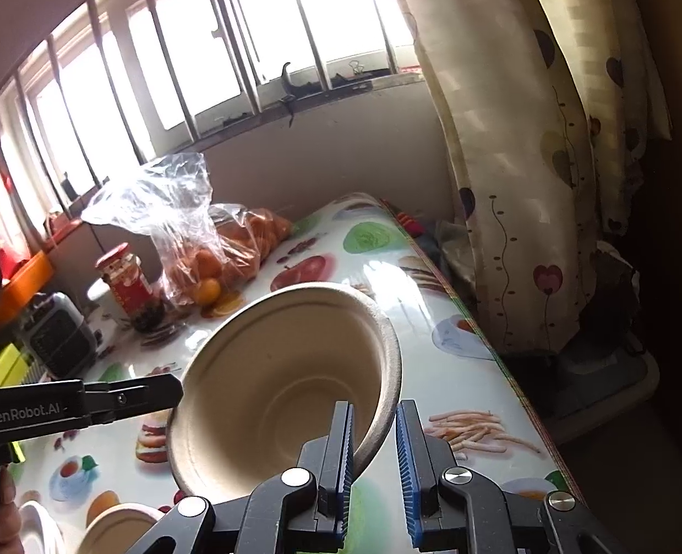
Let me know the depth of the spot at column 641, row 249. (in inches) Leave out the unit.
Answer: 21.1
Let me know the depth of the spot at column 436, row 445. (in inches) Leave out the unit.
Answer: 3.4
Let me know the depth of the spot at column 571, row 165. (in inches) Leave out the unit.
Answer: 13.1
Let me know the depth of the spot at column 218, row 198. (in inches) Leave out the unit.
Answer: 25.9
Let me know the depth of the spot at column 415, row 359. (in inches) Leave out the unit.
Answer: 10.2
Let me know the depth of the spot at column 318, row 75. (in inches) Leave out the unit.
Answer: 23.0
